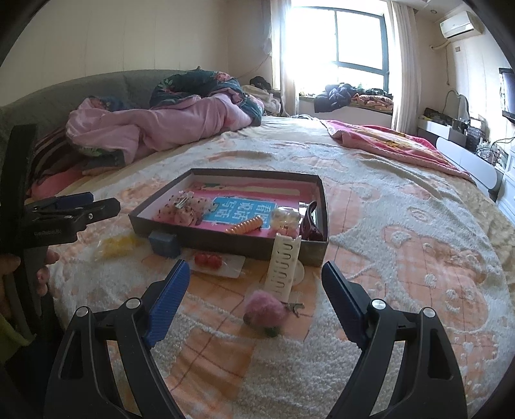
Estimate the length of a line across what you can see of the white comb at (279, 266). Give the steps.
Real size: about 2.6 cm
Opposite edges: (269, 264), (294, 270)
Size in pixels = sqrt((294 - 269)^2 + (270 - 264)^2) = 26 px
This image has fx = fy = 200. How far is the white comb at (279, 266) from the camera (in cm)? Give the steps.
Distance = focal length * real size / size in pixels = 200 * 2.6 / 26 = 20.0 cm
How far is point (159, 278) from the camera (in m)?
0.215
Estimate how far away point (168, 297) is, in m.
0.083
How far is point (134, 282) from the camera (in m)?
0.204
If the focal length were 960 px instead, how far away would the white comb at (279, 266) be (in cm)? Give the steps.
Distance = focal length * real size / size in pixels = 960 * 2.6 / 26 = 96.0 cm
